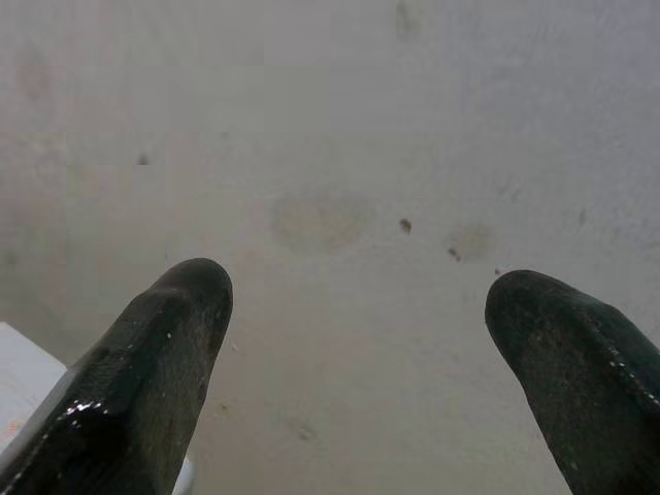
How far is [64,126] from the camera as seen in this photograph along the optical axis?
0.416 m

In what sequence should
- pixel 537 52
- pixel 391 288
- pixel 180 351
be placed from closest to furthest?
pixel 180 351 < pixel 537 52 < pixel 391 288

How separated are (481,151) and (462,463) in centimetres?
20.7

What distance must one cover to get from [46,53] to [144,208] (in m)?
0.191

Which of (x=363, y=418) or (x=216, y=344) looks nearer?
(x=216, y=344)

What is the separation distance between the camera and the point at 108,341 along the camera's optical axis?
2.51 inches

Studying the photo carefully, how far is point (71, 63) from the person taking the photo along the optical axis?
0.396 metres

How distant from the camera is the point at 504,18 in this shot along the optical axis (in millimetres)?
225

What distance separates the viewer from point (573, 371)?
71mm

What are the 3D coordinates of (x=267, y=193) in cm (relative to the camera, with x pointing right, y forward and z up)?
(-4.9, 31.7, 4.0)

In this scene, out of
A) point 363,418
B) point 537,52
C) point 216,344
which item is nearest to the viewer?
point 216,344

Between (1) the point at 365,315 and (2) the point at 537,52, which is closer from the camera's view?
(2) the point at 537,52

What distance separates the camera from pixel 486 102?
0.770 feet

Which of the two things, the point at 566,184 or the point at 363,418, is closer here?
the point at 566,184

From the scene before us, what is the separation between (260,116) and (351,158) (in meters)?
0.080

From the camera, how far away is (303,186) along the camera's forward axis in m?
0.301

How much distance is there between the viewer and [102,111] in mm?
386

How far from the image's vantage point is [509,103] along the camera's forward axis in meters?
0.230

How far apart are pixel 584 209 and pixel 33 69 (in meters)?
0.505

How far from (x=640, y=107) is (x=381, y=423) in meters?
0.254

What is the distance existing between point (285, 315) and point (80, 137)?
10.79 inches

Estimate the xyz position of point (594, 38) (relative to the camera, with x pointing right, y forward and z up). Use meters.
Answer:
(0.132, 0.209, 0.105)

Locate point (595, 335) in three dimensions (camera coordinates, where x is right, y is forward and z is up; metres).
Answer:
(0.043, 0.068, -0.015)
